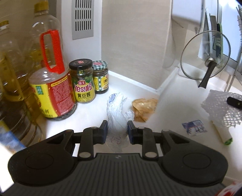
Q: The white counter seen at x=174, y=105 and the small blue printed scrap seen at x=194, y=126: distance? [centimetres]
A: 11.8 cm.
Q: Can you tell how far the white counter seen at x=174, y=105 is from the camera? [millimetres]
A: 348 mm.
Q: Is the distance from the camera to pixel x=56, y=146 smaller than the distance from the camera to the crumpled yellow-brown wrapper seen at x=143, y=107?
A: Yes.
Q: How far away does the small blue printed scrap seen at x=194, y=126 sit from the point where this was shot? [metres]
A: 0.241 m.
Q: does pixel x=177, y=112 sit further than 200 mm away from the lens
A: Yes.
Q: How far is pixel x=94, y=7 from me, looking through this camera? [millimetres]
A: 270 mm.
